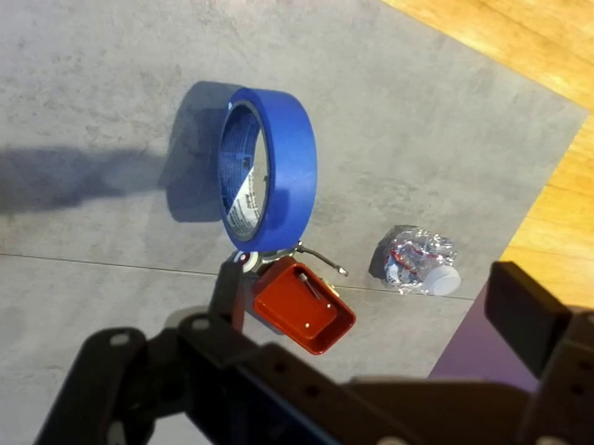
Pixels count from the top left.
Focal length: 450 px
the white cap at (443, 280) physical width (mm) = 27
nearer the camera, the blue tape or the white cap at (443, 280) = blue tape
